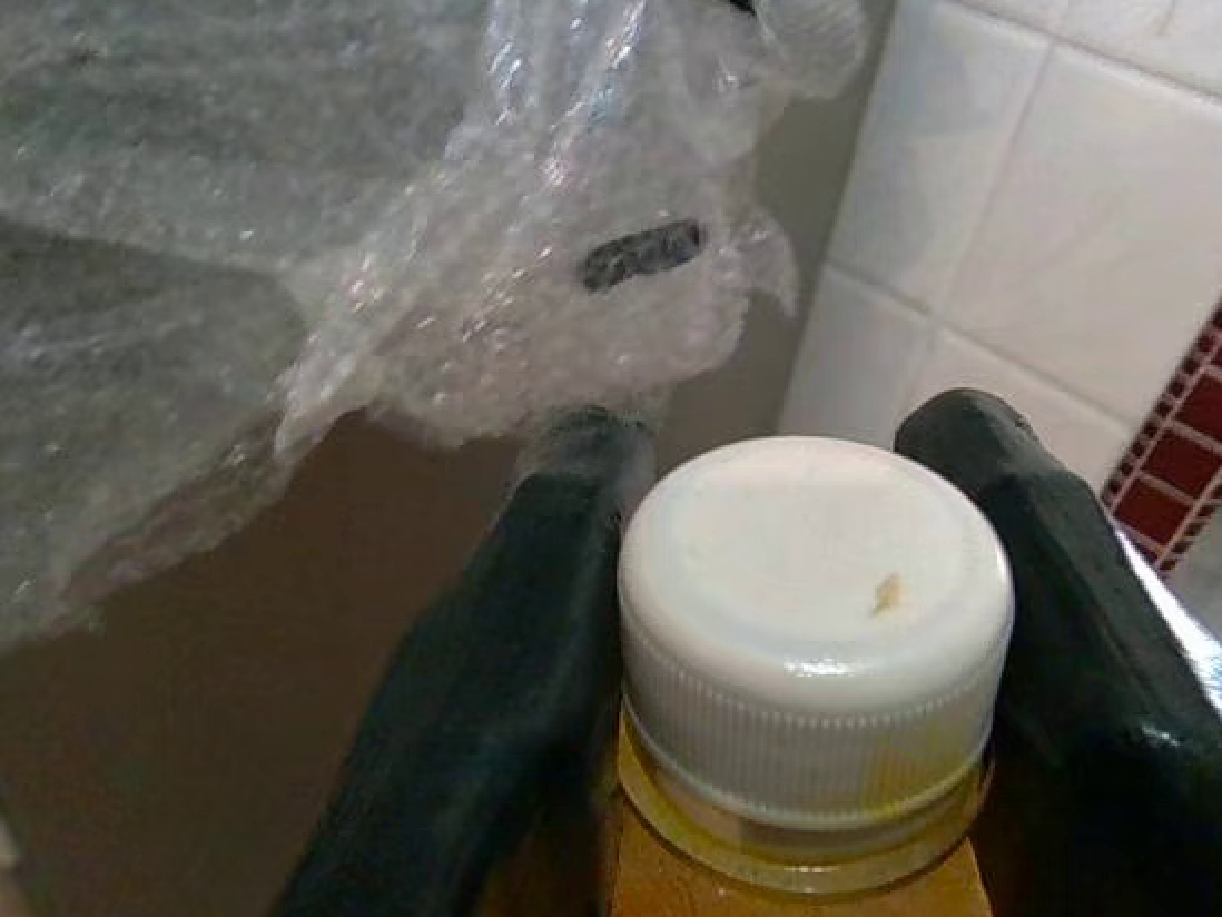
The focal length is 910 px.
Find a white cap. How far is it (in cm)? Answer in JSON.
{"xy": [818, 602], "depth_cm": 6.1}
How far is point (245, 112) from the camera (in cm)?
21.7
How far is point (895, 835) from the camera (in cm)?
6.5
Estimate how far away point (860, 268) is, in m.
0.74
